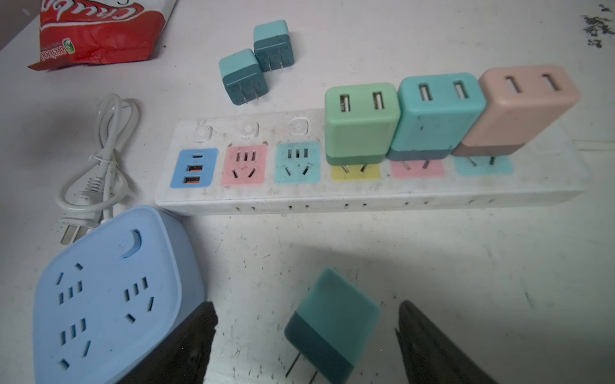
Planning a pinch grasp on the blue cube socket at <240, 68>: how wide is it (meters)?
Approximately 0.040 m

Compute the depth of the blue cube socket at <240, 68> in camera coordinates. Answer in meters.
Approximately 0.220 m

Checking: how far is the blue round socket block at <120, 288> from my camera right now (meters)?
Approximately 0.142 m

